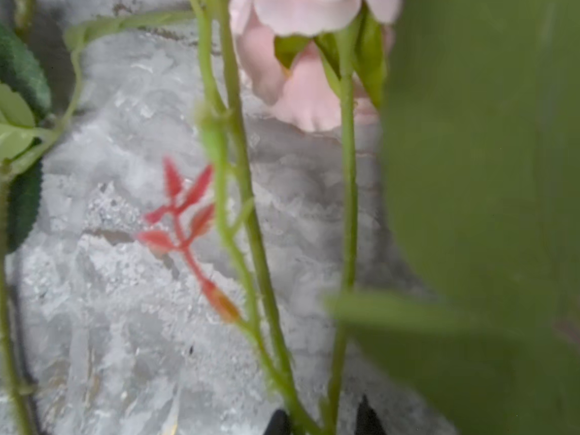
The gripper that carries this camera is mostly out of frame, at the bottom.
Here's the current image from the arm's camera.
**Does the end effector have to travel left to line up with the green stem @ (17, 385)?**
yes

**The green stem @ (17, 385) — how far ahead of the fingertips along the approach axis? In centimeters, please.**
about 2.7 centimeters

